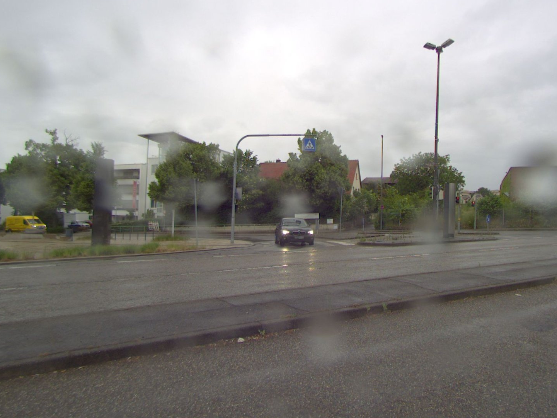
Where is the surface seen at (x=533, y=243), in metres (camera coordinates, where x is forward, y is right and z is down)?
(16.50, 11.11, 1.45)

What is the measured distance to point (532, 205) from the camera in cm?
3868

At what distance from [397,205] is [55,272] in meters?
38.7

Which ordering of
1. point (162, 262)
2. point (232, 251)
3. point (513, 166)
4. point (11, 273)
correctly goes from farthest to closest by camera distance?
point (513, 166) > point (232, 251) > point (162, 262) > point (11, 273)

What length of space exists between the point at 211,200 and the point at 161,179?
2230 centimetres

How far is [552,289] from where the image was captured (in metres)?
7.18

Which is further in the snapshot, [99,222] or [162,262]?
[99,222]

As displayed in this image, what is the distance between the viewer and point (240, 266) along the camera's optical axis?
9.63 metres

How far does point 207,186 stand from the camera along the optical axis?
48903 millimetres

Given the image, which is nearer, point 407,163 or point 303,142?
point 303,142

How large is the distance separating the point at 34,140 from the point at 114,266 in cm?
5744

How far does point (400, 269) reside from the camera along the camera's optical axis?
9.25 m

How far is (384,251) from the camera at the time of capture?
13.0 m

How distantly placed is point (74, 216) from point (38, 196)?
33904 millimetres

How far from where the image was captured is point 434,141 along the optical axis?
66.9 ft

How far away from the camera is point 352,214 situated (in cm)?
4972

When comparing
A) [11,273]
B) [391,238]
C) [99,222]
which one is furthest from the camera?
[99,222]

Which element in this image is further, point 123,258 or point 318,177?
point 318,177

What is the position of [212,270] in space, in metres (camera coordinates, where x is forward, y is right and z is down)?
(9.01, -1.55, 1.39)

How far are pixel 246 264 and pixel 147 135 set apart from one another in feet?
214

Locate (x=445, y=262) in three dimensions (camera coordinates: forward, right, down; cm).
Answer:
(1057, 464, 143)

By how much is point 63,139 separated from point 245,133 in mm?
48773

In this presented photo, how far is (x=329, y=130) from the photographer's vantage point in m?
43.7
